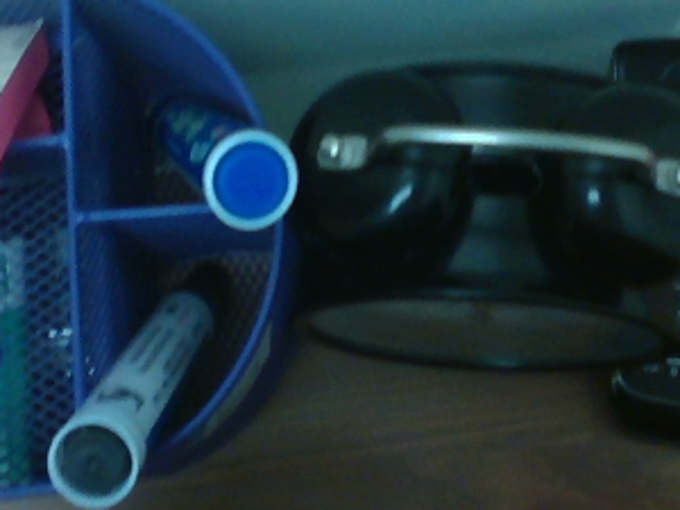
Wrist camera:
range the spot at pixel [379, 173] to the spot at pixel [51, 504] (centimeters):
16.7
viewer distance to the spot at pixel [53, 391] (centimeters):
35.0
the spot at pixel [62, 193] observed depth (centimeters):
35.0
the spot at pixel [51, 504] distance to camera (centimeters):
38.6
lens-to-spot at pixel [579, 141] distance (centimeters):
25.8
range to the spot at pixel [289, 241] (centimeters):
28.6
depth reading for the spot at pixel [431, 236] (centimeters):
27.8
